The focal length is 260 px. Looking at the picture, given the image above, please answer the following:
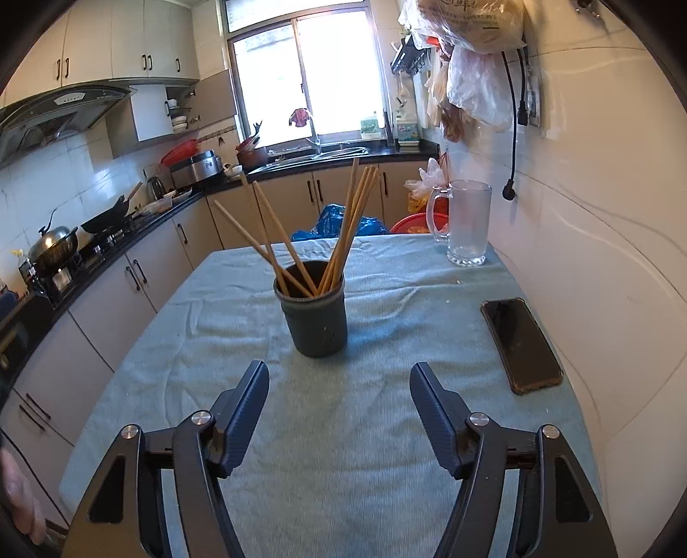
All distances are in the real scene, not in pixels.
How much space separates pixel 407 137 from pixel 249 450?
6.030 feet

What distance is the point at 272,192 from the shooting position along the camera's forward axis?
142.2 cm

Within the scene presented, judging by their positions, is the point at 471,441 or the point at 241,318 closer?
the point at 471,441

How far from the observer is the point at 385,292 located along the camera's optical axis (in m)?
0.42

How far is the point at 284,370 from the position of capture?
320 millimetres

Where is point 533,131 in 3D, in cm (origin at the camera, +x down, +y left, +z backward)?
(-35.5, -42.2, -36.7)

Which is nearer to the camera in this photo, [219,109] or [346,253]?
[346,253]

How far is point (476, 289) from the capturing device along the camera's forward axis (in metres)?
0.39

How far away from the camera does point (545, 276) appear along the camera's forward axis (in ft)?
1.46

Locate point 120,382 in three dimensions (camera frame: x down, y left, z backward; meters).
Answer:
(0.147, 0.369, -0.311)

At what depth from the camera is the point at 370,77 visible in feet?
4.66

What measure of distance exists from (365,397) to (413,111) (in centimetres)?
175.8

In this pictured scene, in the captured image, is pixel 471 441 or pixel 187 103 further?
pixel 187 103

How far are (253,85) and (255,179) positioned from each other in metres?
1.00

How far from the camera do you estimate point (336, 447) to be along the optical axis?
231 mm

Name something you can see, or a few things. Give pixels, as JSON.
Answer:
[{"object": "hanging bag", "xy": [472, 21]}]

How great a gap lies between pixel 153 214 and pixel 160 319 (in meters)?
1.09

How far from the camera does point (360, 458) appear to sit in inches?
8.58
